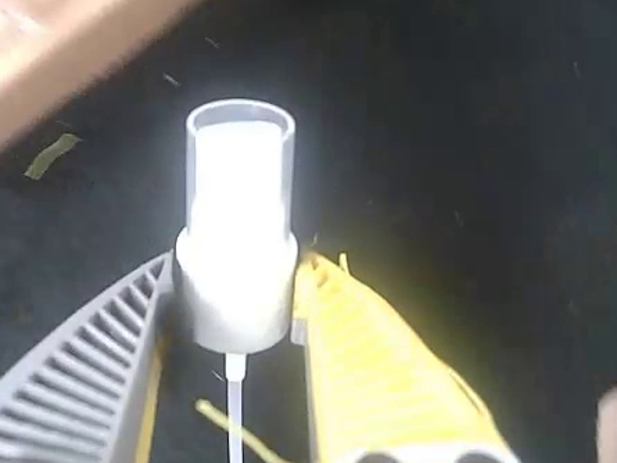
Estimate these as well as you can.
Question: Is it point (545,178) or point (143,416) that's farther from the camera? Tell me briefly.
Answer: Point (545,178), by depth.

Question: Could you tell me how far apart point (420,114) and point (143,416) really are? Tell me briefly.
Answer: roughly 17.0 centimetres

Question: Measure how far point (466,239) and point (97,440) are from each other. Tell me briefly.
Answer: Around 18.0 centimetres.

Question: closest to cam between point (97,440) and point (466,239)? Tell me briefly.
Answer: Going with point (97,440).

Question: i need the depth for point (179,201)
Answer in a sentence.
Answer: The depth is 23.0 centimetres.

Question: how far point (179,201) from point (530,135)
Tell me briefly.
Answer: Somewhere around 13.4 centimetres.

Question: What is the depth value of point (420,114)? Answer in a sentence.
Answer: I'd estimate 23.7 centimetres.

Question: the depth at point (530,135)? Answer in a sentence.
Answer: It's roughly 24.1 centimetres from the lens.

